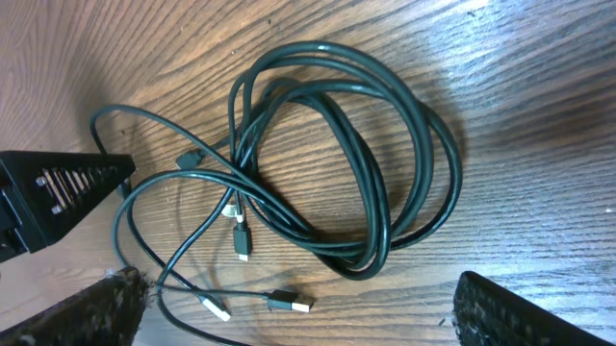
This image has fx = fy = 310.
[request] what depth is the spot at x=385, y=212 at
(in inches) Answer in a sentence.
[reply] The spot at x=385, y=212 sits 5.1 inches from the camera.
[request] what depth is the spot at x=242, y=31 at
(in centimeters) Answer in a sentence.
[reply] The z-distance from the camera to the spot at x=242, y=31 is 17.8 centimeters.
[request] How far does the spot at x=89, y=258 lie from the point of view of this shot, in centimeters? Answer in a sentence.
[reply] The camera is separated from the spot at x=89, y=258 by 46.0 centimeters.
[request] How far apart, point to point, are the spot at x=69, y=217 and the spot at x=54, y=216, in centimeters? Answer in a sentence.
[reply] Measured point to point, the spot at x=69, y=217 and the spot at x=54, y=216 are 0.9 centimeters apart.
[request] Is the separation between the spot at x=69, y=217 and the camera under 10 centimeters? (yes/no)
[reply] No
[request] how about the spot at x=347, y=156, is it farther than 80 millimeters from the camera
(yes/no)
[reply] Yes
